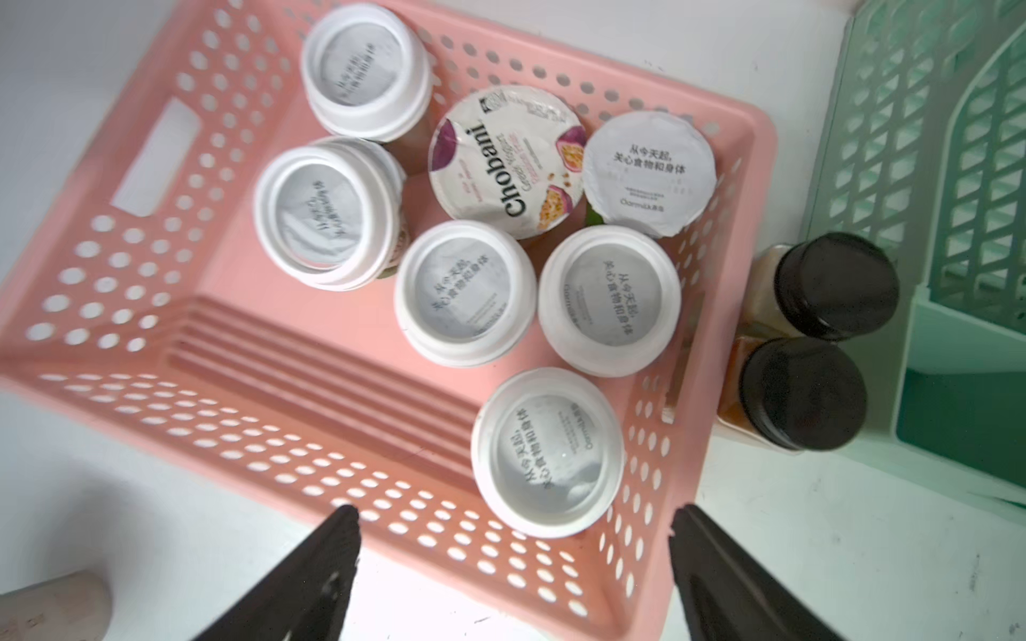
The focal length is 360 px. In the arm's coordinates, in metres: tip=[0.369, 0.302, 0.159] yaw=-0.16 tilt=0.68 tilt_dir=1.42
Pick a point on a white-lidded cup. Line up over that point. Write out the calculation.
White-lidded cup: pixel (546, 452)
Where the gripper would land: (515, 475)
Offset right in the image ≈ 0.014 m
Offset up in the image ≈ 0.008 m
Image right, in the arm's axes = (cos(yaw), sin(yaw)) = (cos(-0.16), sin(-0.16)) = (0.987, -0.159)
Image up, in the arm's axes = (-sin(yaw), cos(yaw)) = (0.159, 0.987)
Move = offset right * image right + offset up * image up = 0.014 * (0.987, -0.159) + 0.008 * (0.159, 0.987) = (0.015, 0.006) m
New position = tip + move = (0.369, 0.302) + (0.015, 0.006) = (0.384, 0.308) m
Length of the move = sqrt(0.015^2 + 0.006^2) = 0.016 m
Lined up to begin with (within 0.02 m)? 0.016 < 0.02, so yes
